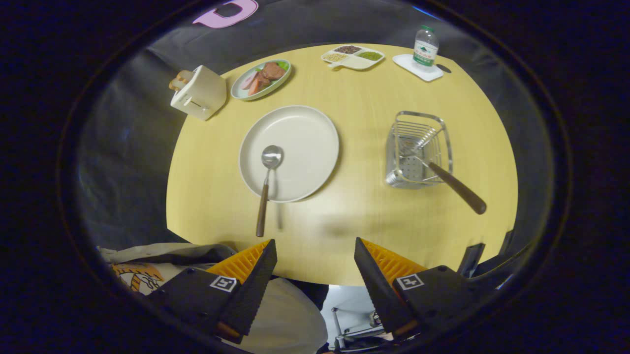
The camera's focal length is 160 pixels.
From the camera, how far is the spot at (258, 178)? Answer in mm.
Somewhere near 322 mm.
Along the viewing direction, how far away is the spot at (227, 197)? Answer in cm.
That's 34.7 cm.
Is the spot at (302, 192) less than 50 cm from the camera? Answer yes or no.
Yes
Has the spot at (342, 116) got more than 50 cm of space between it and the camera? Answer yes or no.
No
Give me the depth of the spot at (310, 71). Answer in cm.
Approximately 35.9 cm.
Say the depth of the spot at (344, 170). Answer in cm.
29.2 cm or so.
